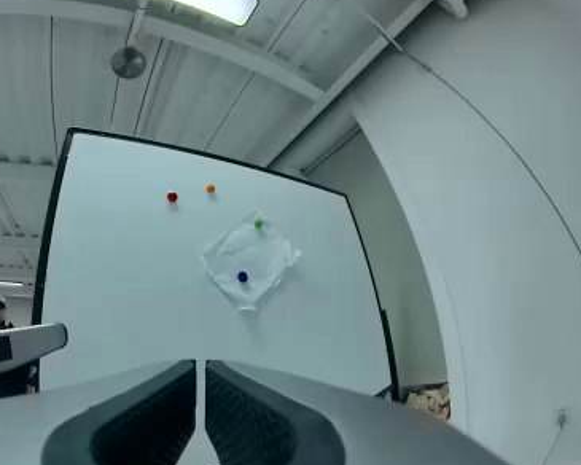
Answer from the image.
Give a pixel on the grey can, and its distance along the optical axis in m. No grey can in view.
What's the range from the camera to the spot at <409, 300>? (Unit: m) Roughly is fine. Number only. 1.7
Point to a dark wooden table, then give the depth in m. Not in frame.
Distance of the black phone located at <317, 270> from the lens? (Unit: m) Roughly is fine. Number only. Not in this picture.
